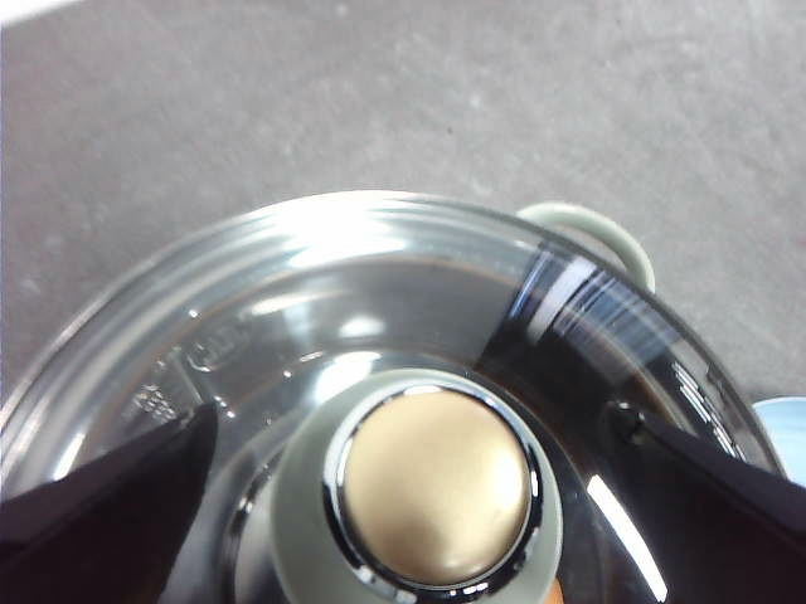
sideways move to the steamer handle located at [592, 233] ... right by 8.0 cm
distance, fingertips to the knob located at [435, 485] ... 1.8 cm
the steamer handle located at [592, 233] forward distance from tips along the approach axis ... 13.3 cm
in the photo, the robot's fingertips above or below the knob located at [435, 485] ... above
